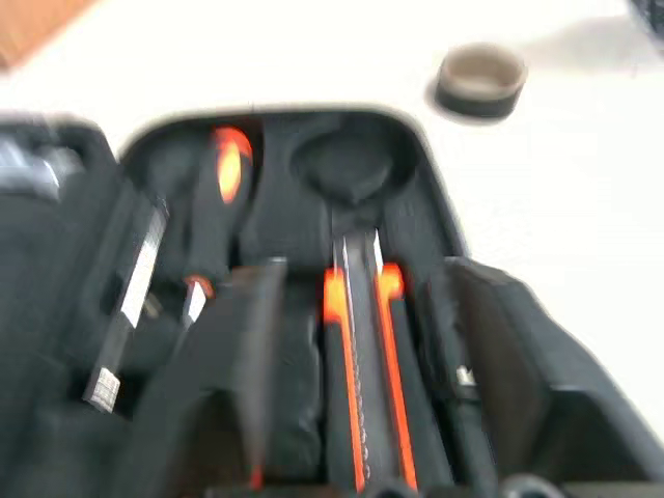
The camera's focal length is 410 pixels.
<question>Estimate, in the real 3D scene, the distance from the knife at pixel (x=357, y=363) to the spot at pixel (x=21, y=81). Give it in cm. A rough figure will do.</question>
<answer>31 centimetres</answer>
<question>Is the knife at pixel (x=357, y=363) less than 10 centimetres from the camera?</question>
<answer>No</answer>
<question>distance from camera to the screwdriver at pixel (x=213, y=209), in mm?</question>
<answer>167 millimetres</answer>
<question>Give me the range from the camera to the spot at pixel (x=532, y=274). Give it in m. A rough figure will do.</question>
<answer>0.17 metres</answer>
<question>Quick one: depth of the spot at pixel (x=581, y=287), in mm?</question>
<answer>163 millimetres</answer>
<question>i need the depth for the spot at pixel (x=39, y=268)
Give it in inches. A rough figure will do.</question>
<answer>6 inches</answer>
